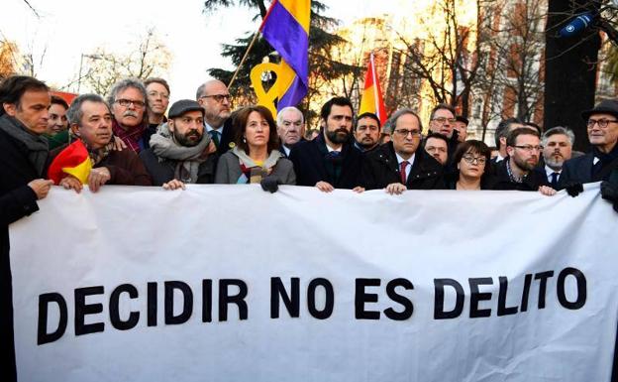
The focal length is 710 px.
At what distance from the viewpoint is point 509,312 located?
4.50 meters

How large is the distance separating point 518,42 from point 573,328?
2281 centimetres

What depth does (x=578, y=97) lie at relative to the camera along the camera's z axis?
10.2 metres

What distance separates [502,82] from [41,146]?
76.8ft

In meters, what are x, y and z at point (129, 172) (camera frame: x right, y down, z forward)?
(-1.10, -0.12, 4.38)

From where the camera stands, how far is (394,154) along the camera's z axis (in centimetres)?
532

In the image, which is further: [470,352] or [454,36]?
[454,36]

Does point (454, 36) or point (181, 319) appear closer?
point (181, 319)

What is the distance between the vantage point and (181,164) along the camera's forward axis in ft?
15.5

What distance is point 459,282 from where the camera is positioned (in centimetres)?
452

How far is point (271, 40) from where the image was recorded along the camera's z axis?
7277mm

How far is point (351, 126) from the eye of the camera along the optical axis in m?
5.26

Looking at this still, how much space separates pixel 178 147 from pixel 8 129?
1092 mm

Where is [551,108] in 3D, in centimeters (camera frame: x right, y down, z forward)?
(351, -119, 1035)

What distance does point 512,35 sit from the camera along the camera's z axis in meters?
24.5

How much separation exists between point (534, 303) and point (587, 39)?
20.8 feet

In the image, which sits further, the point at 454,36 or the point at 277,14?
the point at 454,36

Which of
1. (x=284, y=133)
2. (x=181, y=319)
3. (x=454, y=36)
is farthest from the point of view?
(x=454, y=36)

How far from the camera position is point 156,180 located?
4.53 meters

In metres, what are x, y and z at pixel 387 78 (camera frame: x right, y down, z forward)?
(3.11, -4.43, 28.27)

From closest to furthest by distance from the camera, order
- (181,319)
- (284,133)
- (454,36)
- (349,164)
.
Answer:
(181,319)
(349,164)
(284,133)
(454,36)

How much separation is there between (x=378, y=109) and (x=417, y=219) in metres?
6.36

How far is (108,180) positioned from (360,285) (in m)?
1.65
